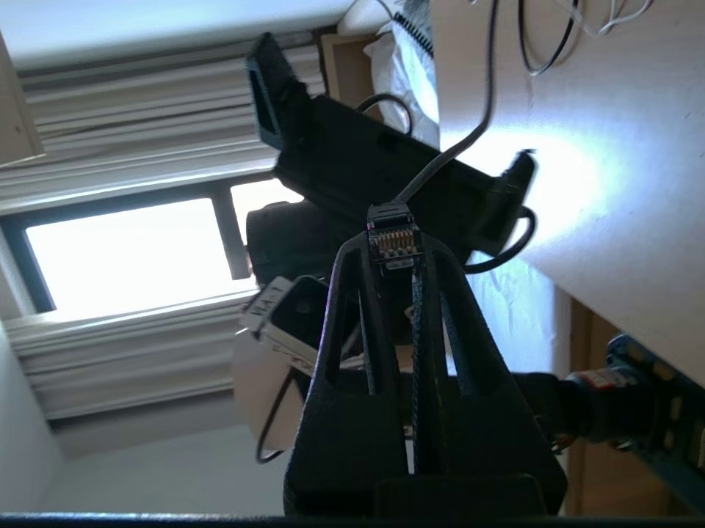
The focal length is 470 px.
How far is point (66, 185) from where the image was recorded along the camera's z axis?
2.62 m

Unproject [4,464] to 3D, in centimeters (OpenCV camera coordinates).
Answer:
(-190.5, 109.9, 256.9)

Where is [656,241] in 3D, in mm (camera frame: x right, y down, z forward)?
(308, -23, 471)

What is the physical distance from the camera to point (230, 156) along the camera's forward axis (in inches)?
105.39

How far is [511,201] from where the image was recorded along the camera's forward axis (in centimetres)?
23.1

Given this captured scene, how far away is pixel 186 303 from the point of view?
2.95 meters

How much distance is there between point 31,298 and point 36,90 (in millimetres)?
1275

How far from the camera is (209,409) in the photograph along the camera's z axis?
10.470ft

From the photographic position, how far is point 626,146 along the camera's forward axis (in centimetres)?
49.1

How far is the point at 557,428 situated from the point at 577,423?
0.100 ft

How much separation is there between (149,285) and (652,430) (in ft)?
9.77

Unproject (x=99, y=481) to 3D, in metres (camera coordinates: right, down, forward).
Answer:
(-1.571, 1.354, 2.921)

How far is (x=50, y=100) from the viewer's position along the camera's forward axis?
2471mm

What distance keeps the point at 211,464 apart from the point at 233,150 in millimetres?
1930

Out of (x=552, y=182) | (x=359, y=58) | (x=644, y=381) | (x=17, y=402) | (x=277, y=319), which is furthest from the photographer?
(x=17, y=402)

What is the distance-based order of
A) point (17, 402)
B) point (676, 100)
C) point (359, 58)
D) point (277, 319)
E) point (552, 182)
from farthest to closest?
1. point (17, 402)
2. point (359, 58)
3. point (552, 182)
4. point (676, 100)
5. point (277, 319)

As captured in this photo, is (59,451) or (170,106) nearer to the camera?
(170,106)

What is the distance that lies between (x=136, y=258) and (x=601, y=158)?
2936 millimetres

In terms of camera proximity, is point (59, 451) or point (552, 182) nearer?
point (552, 182)

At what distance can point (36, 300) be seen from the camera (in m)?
2.96

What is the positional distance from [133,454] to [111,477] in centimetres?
19.1

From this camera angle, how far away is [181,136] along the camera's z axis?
2.59 meters
